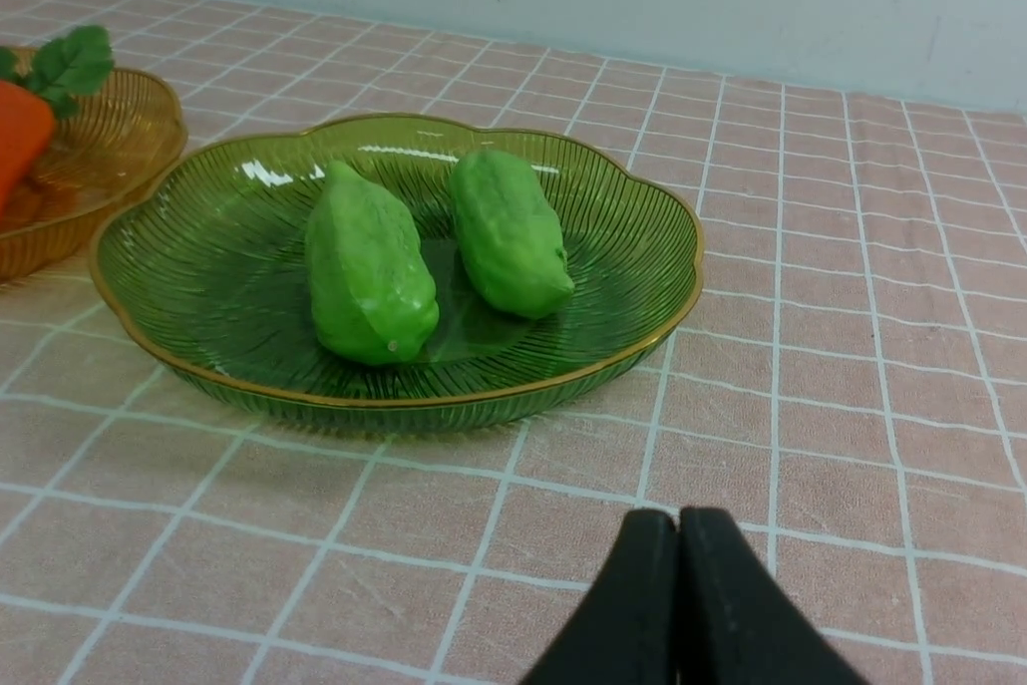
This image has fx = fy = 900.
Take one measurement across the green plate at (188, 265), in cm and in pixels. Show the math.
True size ≈ 23.5 cm
Opposite edges: (92, 274), (702, 274)
Apparent size = 702 − 92 = 610 px
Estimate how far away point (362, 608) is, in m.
0.278
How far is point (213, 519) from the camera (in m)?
0.300
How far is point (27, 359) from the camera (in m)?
0.354
